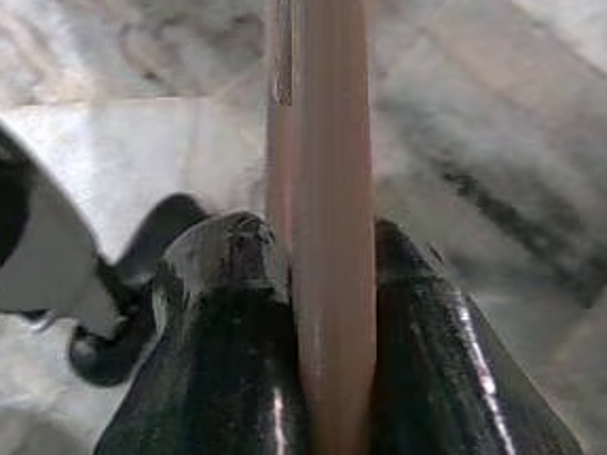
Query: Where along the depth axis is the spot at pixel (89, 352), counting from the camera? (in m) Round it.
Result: Depth: 0.73 meters.
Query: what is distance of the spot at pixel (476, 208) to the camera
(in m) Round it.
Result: 0.76 meters or so.
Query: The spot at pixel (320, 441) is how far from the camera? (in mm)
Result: Around 64 millimeters.
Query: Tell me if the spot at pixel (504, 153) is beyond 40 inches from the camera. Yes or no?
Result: no
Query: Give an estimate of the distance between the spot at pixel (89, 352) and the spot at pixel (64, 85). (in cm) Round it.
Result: Estimated: 28 centimeters.
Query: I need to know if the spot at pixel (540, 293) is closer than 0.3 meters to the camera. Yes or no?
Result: no
